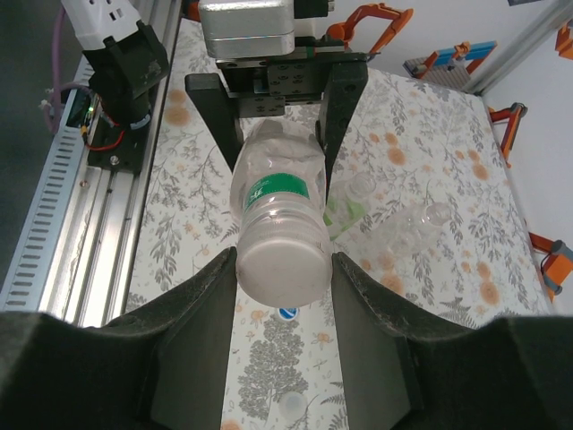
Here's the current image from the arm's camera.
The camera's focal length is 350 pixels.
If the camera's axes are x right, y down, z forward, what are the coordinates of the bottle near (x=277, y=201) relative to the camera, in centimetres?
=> (-0.5, -0.6, 15.6)
